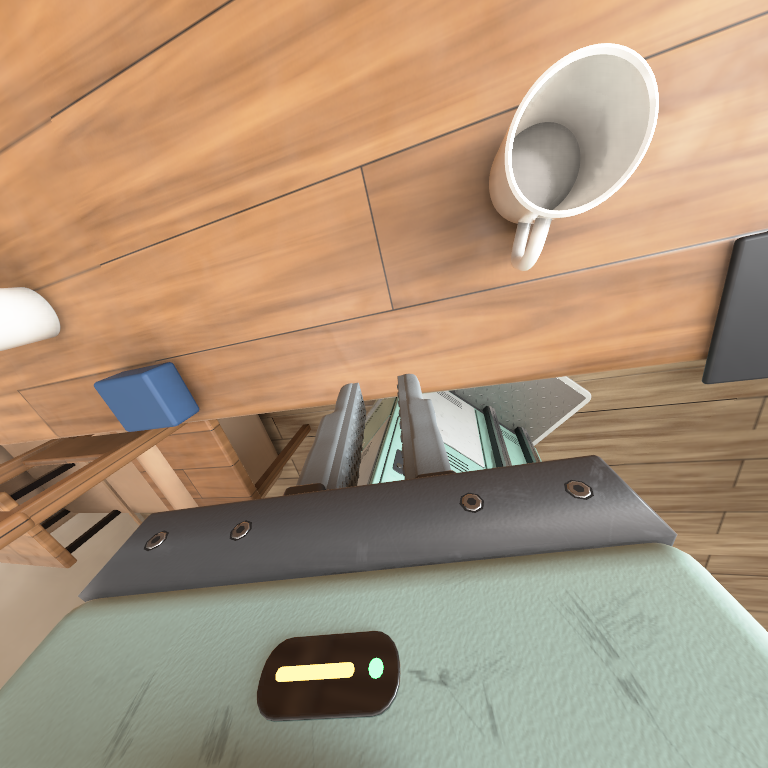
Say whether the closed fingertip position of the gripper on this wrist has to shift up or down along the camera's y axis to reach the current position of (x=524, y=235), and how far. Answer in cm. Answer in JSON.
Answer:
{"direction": "up", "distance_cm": 13.7}

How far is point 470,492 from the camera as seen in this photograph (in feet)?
0.190

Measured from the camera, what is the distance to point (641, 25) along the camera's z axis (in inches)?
7.73

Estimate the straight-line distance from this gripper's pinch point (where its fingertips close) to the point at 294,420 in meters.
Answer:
1.343

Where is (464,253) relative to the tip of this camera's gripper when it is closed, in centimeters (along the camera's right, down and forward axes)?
(8.4, -14.0, 12.8)

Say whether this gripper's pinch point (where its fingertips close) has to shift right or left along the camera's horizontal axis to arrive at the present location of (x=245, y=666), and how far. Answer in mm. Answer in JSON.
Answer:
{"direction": "left", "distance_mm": 18}

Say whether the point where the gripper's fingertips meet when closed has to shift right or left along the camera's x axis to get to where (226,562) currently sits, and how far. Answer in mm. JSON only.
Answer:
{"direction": "left", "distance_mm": 30}

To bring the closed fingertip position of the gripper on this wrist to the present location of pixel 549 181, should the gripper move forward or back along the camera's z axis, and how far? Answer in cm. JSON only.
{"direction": "forward", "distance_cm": 8.6}

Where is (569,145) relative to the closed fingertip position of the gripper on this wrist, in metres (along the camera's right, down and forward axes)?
(0.155, -0.203, 0.074)

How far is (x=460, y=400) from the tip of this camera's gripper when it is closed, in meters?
0.827

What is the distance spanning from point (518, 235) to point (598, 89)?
90 millimetres

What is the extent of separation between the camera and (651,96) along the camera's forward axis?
15.1cm

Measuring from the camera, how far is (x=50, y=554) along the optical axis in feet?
3.922

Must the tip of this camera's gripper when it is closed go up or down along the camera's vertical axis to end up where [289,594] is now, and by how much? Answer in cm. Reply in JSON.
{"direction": "down", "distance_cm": 3.0}

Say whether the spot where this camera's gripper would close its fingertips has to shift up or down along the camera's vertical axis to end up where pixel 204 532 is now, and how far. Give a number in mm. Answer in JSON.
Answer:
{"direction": "down", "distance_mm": 28}

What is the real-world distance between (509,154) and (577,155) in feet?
0.359

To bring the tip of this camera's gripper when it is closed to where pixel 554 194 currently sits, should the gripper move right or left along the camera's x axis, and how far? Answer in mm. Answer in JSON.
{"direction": "right", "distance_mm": 152}

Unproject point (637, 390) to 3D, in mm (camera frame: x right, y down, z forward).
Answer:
(937, 24, 1011)

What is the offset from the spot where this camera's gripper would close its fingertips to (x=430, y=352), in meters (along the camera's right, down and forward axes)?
(0.058, -0.044, 0.181)

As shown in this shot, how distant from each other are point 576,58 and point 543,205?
10.5 centimetres
